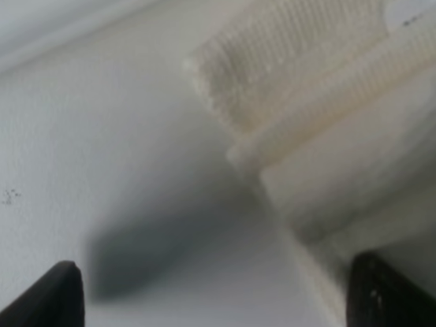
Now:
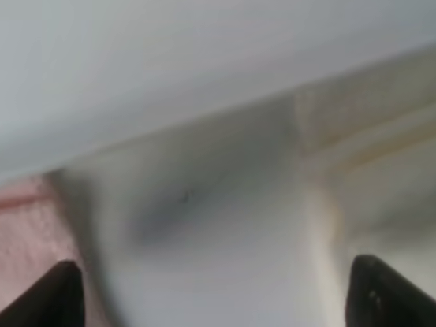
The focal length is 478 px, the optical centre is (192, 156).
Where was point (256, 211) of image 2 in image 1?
[110, 213]
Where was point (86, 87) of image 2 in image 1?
out of view
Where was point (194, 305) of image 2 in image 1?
out of view
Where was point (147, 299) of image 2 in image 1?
hidden
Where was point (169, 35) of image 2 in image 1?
out of view
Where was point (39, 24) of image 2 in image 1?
out of view
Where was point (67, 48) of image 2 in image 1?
out of view
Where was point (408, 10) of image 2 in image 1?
out of view
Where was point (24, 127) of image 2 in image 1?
out of view
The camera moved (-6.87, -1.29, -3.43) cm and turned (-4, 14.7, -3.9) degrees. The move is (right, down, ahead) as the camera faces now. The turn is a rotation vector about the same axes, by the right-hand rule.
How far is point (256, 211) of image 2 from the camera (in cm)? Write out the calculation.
In image 1: (110, 213)
Lens distortion: small
Corrected for the turn = (110, 213) rotated by (4, -14.7, 3.9) degrees = (-27, 172)
Parallax in x = -27 - 256 = -283 px
Pixels from centre = -27 - 192 = -219 px
Depth = (focal length × move right - pixels from centre × move ahead) / parallax = (478 × (-6.87) - (-219) × (-3.43)) / (-283) = (-3283.86 - 751.17) / (-283) = -4035.03 / (-283) = 14.3 cm
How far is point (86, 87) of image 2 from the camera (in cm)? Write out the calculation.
In image 1: out of view, so can't triangulate
Depth by eye ≈ 11.6 cm
